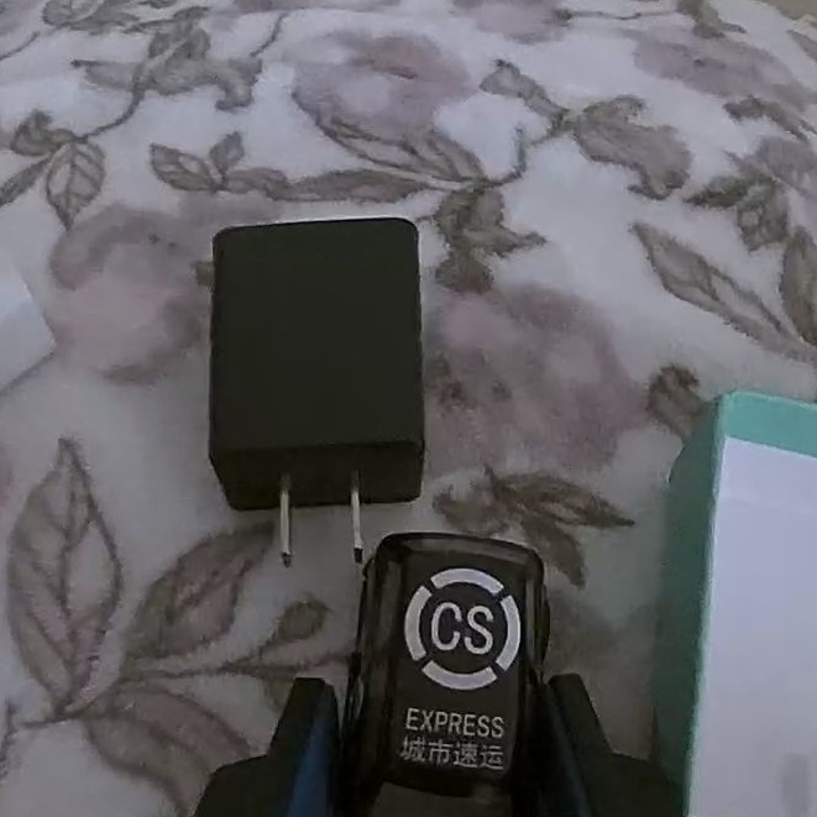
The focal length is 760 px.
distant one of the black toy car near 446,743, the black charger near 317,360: the black charger
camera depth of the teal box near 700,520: 11.8cm
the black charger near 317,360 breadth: 3.7cm
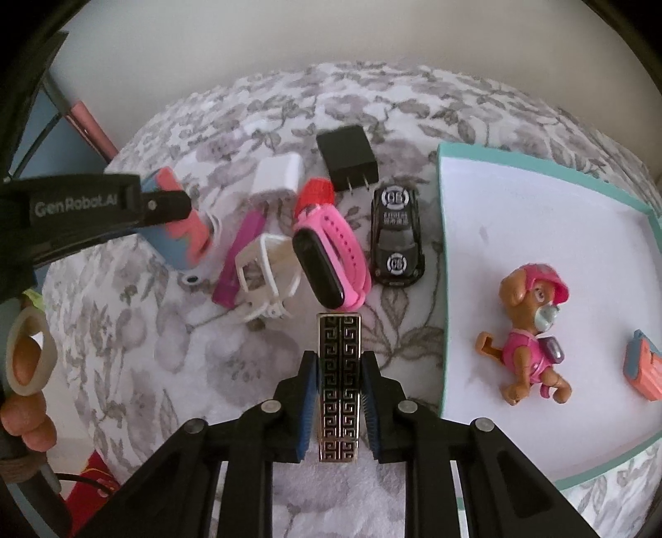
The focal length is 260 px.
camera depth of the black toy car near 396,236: 14.2cm
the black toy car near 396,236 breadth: 3.0cm
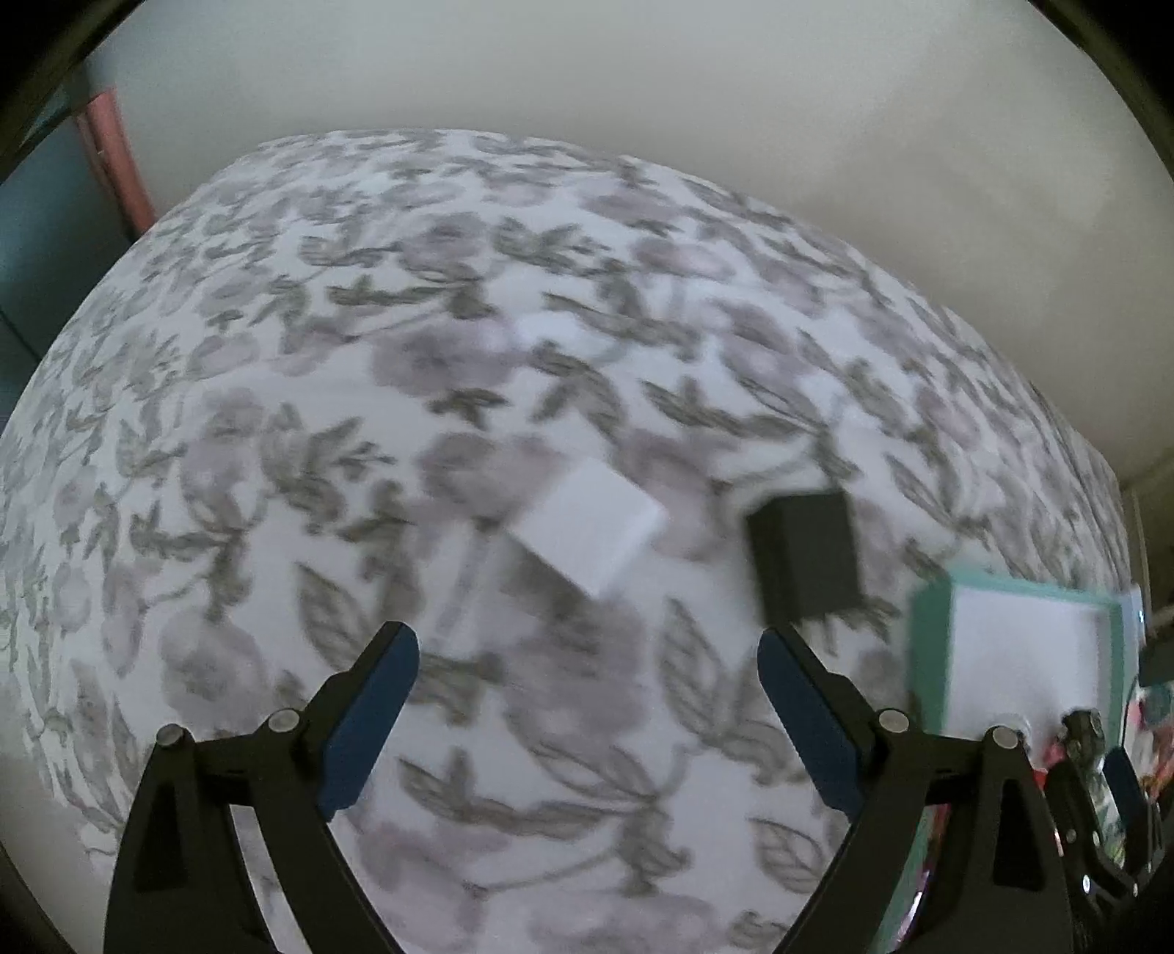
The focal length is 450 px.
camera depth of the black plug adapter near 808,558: 15.2cm
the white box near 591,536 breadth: 4.0cm
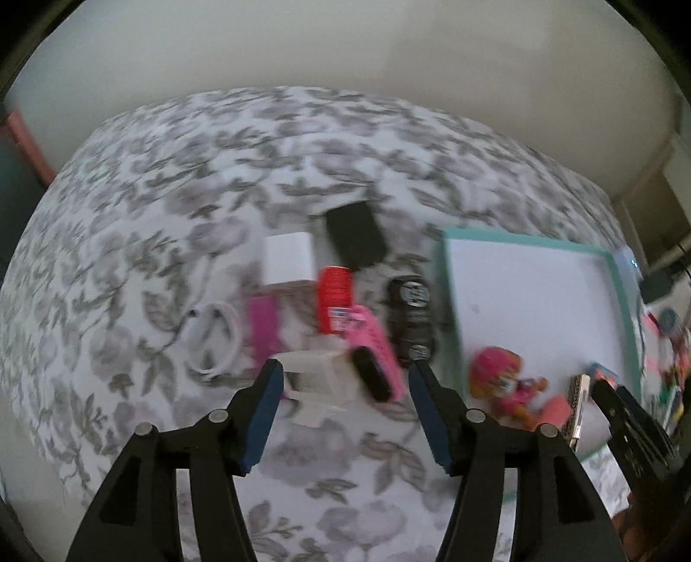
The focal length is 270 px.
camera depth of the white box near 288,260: 19.4cm
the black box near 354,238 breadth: 4.2cm
